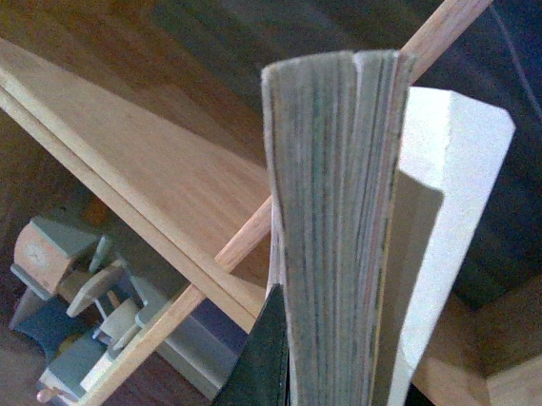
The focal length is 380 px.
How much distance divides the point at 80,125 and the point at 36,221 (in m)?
0.224

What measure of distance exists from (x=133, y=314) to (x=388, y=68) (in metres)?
0.526

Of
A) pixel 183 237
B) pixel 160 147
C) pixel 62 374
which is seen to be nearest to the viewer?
pixel 183 237

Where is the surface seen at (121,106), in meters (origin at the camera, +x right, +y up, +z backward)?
(-0.143, 0.093, -0.364)

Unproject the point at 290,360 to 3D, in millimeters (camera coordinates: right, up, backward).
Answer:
(3, -28, -67)

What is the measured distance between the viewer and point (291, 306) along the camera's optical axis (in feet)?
0.208

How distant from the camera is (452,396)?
0.384 meters

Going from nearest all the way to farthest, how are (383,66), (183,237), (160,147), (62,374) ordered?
1. (383,66)
2. (183,237)
3. (160,147)
4. (62,374)

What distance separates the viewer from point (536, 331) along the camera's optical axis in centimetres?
46.6

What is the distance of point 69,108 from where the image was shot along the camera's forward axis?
0.318 metres

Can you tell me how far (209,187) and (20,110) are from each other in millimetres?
168

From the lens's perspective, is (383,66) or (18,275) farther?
(18,275)

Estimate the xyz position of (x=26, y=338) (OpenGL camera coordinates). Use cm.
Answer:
(-46.4, -25.9, -70.3)

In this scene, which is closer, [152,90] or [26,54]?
[26,54]

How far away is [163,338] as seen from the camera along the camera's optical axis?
0.360 metres

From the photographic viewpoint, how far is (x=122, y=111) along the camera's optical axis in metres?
0.359

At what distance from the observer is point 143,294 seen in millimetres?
487

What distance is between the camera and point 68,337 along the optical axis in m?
0.721

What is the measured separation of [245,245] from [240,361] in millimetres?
203

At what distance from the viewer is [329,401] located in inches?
2.62

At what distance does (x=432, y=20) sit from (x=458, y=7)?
12 millimetres

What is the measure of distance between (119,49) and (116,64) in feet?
0.119

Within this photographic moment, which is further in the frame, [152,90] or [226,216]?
[152,90]
